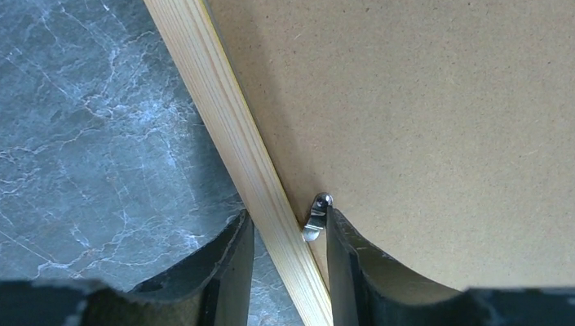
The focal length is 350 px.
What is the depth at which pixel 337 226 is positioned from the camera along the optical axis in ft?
0.391

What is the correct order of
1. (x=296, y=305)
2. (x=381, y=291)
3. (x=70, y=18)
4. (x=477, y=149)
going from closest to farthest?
1. (x=381, y=291)
2. (x=70, y=18)
3. (x=477, y=149)
4. (x=296, y=305)

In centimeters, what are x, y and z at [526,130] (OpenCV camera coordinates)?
(10.2, -1.4, 14.8)

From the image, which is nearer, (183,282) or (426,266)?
(183,282)

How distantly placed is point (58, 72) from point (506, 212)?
19.6cm

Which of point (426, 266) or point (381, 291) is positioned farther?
point (426, 266)

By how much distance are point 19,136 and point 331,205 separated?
123mm

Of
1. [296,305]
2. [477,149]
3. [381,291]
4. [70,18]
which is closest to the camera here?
[381,291]

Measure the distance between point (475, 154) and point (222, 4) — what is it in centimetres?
11.8

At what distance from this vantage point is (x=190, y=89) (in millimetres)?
120

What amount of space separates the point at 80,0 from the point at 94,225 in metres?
0.087

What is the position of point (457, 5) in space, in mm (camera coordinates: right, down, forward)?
(60, -56, 125)

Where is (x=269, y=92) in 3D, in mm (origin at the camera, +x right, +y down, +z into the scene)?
(-7, -26, 131)

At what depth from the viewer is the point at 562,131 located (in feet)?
0.492

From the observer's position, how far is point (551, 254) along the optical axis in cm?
17.8

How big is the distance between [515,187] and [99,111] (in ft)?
0.587

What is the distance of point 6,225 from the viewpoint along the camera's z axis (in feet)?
0.474

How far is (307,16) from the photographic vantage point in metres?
0.122

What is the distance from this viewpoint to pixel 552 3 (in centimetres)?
12.8

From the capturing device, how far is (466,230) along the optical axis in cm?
16.6

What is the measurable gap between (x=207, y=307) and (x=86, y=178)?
0.335ft

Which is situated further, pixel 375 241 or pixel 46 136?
pixel 375 241

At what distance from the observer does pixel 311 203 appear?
0.152m
